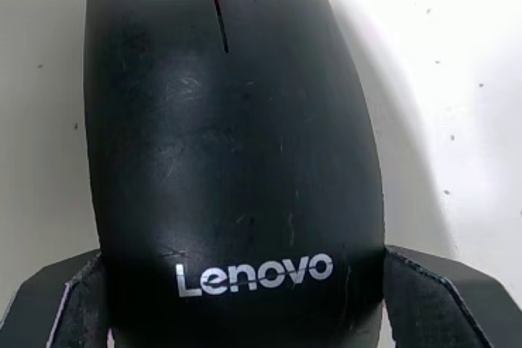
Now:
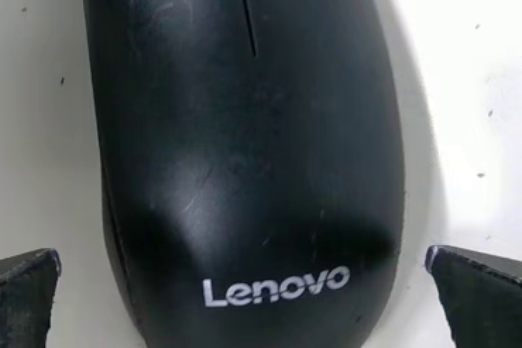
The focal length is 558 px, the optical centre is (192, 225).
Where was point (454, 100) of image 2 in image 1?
[421, 128]
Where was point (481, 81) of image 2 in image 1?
[444, 109]
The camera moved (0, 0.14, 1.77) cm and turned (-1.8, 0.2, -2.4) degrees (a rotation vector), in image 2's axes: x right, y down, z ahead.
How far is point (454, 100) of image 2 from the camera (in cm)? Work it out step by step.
Match in image 1: (421, 128)
Lens distortion: small
Without the rotation = (421, 128) rotated by (1.8, -0.2, 2.4) degrees = (424, 120)
Disparity in x = 424 - 454 = -30 px
Pixels from centre = 424 - 192 = 232 px
Depth = (focal length · move right - pixels from centre · move ahead) / disparity = (558 · 0 - 232 · 1.77) / (-30) = (0 - 410.64) / (-30) = -410.64 / (-30) = 13.7 cm
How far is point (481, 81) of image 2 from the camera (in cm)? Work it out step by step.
Match in image 1: (444, 109)
Lens distortion: small
Without the rotation = (444, 109) rotated by (1.8, -0.2, 2.4) degrees = (448, 101)
Disparity in x = 448 - 481 = -33 px
Pixels from centre = 448 - 192 = 256 px
Depth = (focal length · move right - pixels from centre · move ahead) / disparity = (558 · 0 - 256 · 1.77) / (-33) = (0 - 453.12) / (-33) = -453.12 / (-33) = 13.7 cm
